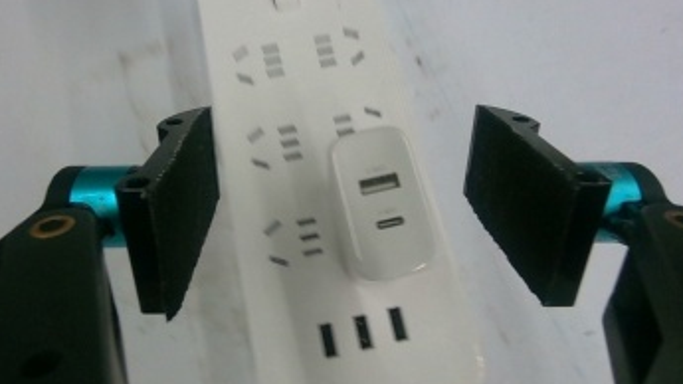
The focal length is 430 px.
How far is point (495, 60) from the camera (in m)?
0.235
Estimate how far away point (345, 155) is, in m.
0.185
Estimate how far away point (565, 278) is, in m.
0.084
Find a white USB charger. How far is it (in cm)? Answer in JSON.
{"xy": [381, 208], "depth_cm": 17.6}
